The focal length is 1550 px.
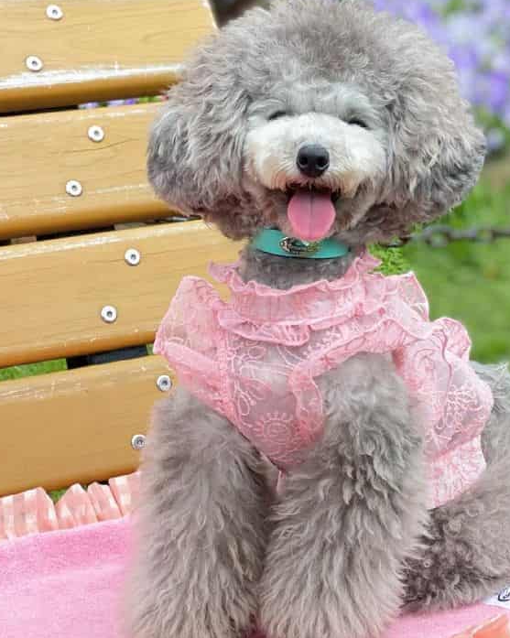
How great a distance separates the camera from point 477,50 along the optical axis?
220 inches

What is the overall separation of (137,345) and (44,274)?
0.18 m

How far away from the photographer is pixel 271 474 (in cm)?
178

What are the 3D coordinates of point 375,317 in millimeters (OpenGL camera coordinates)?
(135, 2, -1718)

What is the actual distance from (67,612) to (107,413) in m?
0.46

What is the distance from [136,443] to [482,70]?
3.57 meters

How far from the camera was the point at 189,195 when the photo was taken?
1.66 metres

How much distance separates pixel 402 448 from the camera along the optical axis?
1.67m

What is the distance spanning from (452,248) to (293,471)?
3289mm

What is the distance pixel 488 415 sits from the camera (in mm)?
1824

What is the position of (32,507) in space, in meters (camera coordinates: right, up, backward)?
(-0.32, -0.27, -2.24)

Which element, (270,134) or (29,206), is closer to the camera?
(270,134)

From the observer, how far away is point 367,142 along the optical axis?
5.17ft

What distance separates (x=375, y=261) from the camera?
179cm

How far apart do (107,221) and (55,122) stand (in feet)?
0.58

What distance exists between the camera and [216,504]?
5.66 ft

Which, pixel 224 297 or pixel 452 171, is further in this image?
pixel 224 297

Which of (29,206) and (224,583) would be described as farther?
(29,206)

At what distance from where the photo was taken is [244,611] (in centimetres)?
174

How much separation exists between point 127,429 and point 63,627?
500 mm

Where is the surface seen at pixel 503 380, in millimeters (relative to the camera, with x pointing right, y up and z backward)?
(308, -76, -1908)
